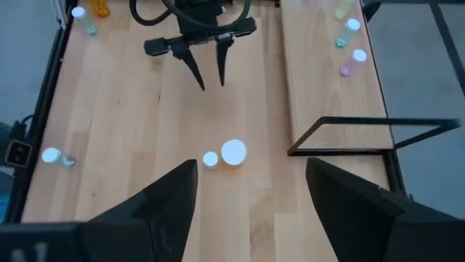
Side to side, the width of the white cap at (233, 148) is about 1.8 inches.
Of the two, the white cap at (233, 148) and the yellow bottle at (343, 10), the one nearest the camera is the white cap.
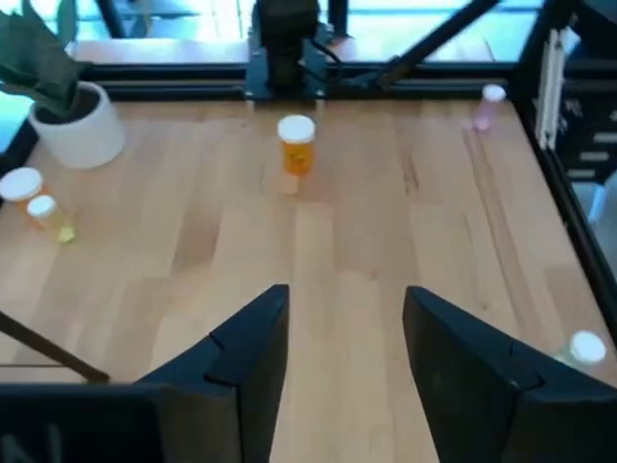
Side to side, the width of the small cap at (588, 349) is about 1.1 inches.
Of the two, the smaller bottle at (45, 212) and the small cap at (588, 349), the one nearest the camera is the small cap.
